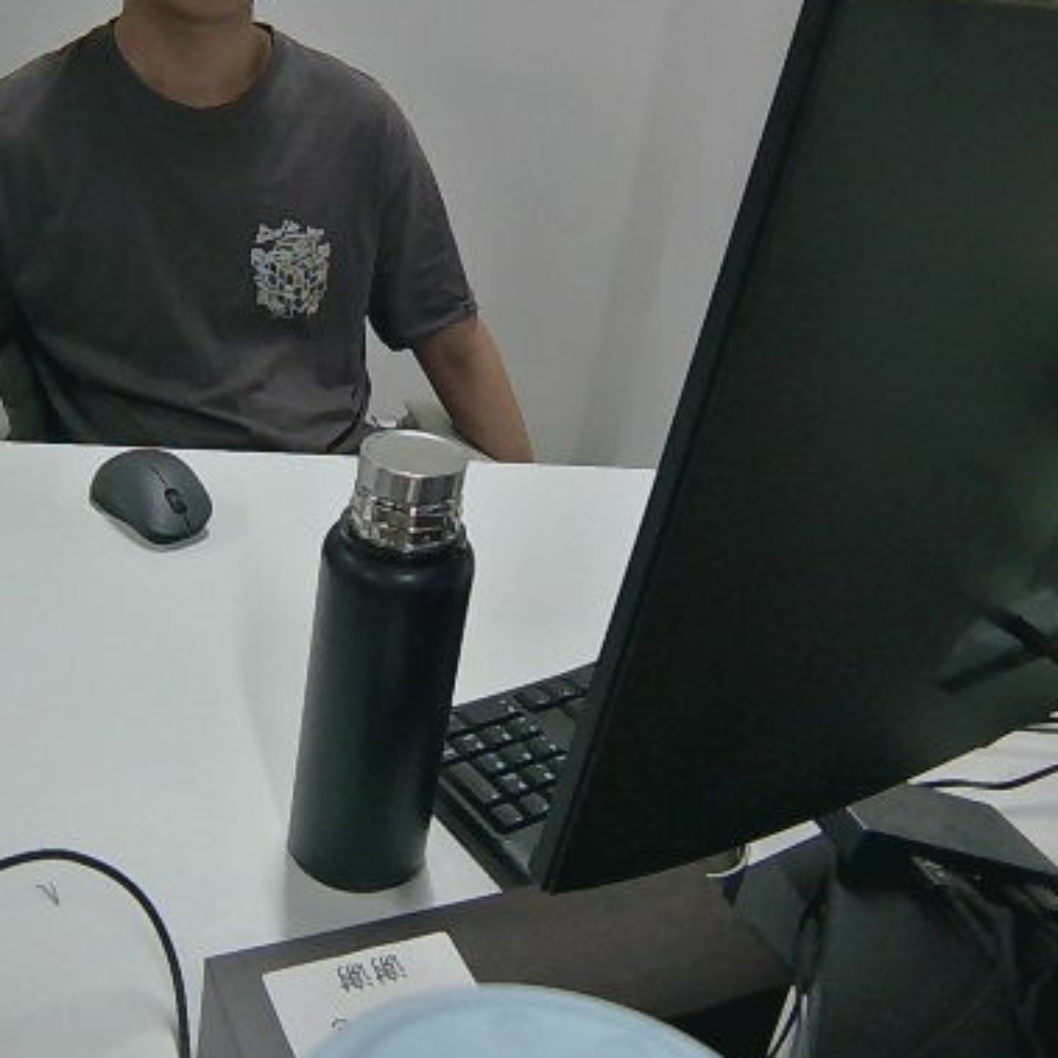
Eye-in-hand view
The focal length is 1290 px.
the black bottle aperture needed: 6.9 cm
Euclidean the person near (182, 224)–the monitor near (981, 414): 91.6 cm
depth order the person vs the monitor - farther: the person
